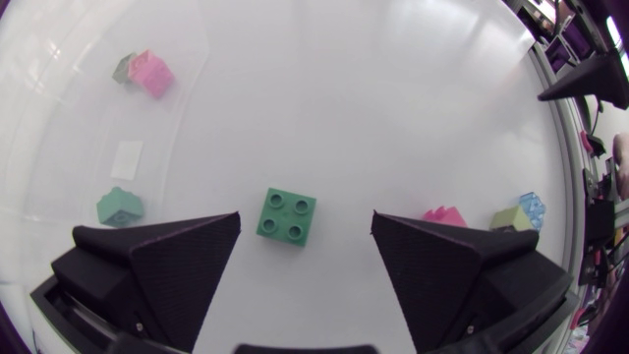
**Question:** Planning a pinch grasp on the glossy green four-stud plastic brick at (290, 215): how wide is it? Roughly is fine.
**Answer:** 0.03 metres

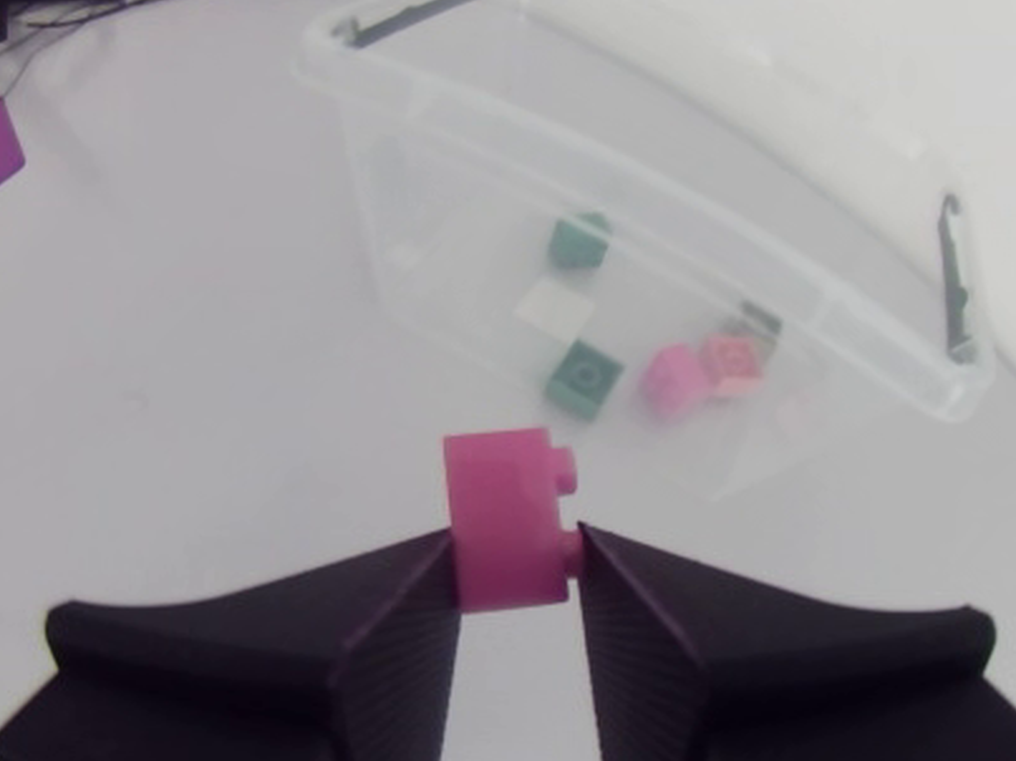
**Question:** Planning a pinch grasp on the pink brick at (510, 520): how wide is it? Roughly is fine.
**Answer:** 0.02 metres

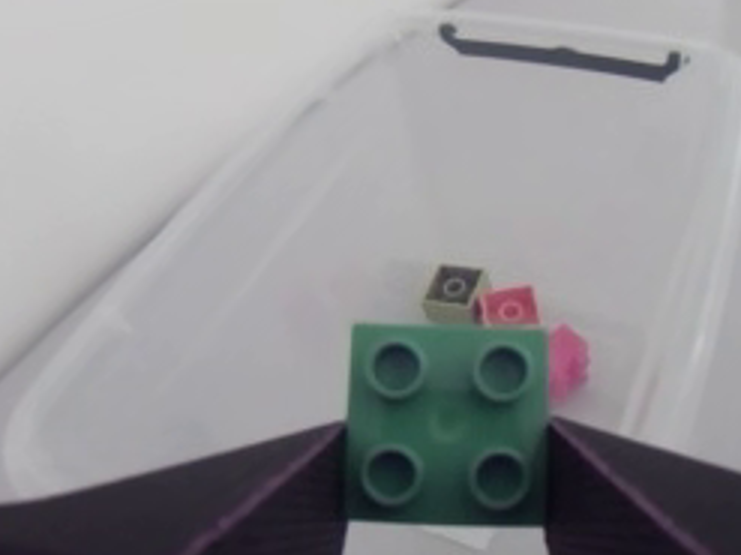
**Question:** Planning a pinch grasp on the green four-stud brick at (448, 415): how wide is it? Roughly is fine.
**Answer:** 0.03 metres

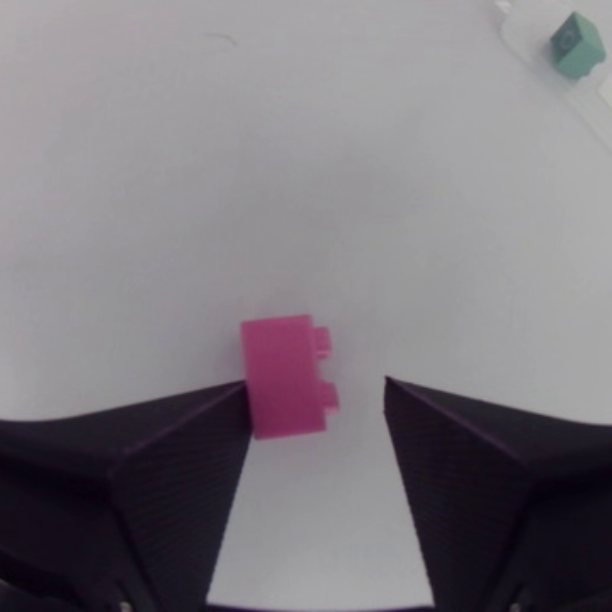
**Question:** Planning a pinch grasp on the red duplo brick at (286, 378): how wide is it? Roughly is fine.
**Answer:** 0.02 metres

